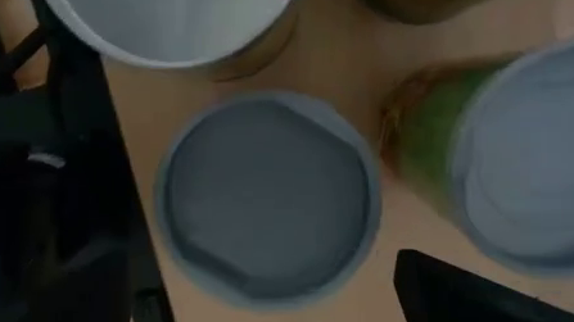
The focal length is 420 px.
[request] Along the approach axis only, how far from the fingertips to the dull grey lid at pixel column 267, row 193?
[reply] 24 millimetres along the approach axis.
